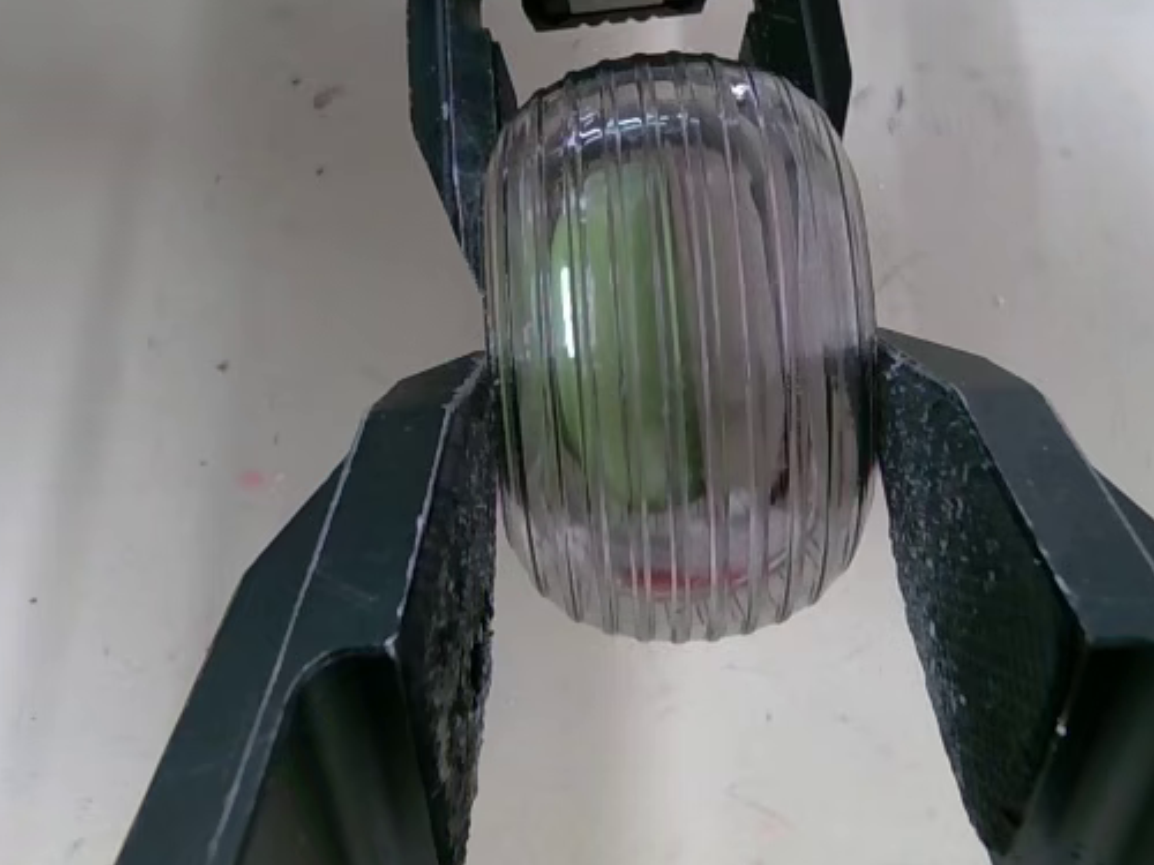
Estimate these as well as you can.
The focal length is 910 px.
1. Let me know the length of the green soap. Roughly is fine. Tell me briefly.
I'd put the green soap at 35 mm.
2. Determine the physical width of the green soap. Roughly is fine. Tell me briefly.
Best guess: 15 mm.
